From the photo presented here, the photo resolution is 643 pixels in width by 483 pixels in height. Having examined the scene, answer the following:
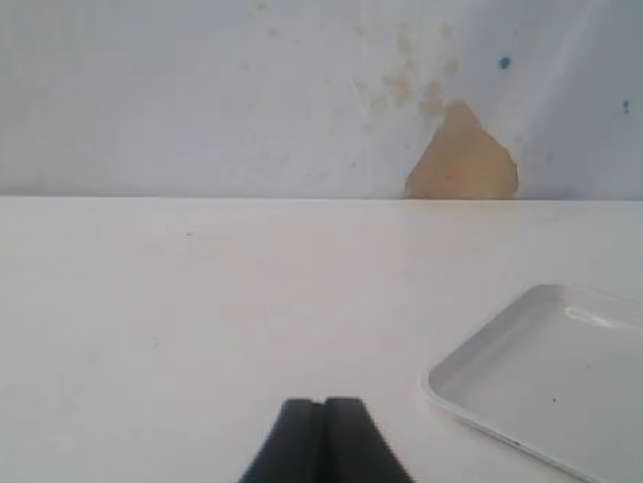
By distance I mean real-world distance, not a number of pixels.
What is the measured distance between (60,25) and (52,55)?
34 millimetres

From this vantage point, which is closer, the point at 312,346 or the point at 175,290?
the point at 312,346

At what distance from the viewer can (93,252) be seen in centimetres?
65.0

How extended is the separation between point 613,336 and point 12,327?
439 millimetres

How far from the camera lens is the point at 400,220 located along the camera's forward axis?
685 mm

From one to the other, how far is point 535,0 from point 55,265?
0.480 meters

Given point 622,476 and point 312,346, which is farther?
point 312,346

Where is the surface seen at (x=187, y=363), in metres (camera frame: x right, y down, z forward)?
(-0.092, 0.084, 0.480)

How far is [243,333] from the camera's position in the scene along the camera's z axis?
513 mm

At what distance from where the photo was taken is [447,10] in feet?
2.068

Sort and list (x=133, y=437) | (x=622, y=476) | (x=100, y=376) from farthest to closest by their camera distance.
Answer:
1. (x=100, y=376)
2. (x=133, y=437)
3. (x=622, y=476)

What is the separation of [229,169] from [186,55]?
0.123 metres

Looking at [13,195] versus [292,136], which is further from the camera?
[13,195]

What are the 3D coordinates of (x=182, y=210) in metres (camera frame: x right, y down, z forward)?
(-0.146, -0.032, 0.735)

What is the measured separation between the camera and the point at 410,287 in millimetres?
562

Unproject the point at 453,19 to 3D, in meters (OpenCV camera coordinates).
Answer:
(0.117, -0.198, 0.633)

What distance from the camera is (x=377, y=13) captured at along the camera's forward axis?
641 mm

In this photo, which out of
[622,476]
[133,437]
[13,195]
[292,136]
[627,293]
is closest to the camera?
[622,476]

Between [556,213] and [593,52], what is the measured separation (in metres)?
0.150

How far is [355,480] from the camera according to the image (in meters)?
0.088

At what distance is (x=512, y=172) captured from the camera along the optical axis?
0.694 m

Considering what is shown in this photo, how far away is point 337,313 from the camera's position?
1.743 ft

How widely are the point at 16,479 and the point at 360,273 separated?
0.993ft
